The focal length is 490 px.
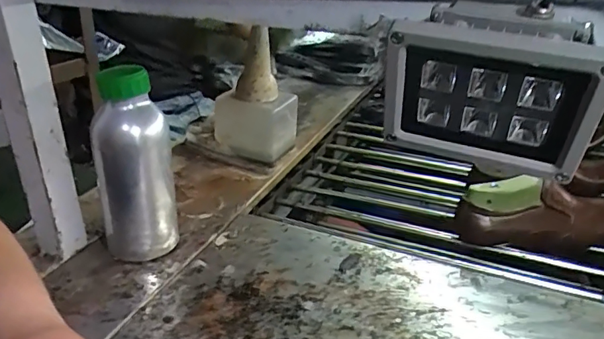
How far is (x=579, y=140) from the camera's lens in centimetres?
26.5

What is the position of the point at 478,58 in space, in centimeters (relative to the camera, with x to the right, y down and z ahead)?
(9.4, -5.9, 26.1)

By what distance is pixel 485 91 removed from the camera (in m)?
0.283

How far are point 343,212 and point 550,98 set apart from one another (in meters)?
0.642

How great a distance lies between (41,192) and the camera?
21.78 inches

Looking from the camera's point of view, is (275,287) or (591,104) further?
(275,287)

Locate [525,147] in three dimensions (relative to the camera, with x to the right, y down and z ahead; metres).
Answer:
(0.133, -0.013, 0.290)

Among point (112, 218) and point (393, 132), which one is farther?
point (112, 218)

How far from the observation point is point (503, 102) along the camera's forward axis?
0.275 metres

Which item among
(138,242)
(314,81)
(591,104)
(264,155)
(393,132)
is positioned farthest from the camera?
(314,81)

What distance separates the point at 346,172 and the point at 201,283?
1.643 ft

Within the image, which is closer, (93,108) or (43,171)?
(43,171)

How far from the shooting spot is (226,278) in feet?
1.900

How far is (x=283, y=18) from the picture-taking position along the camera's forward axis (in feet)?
1.416

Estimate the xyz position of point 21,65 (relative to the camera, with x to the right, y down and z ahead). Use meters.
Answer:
(-0.283, -0.105, 0.494)

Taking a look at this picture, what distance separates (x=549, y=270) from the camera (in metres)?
0.726

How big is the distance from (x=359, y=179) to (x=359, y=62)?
674mm

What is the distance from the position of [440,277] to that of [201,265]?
0.964 feet

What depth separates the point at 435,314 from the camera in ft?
1.747

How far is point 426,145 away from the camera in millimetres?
321

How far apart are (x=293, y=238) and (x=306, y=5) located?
35.2 cm

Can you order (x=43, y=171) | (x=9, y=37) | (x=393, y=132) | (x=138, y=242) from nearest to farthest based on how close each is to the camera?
(x=393, y=132), (x=9, y=37), (x=43, y=171), (x=138, y=242)

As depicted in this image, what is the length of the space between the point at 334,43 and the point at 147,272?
1.092m
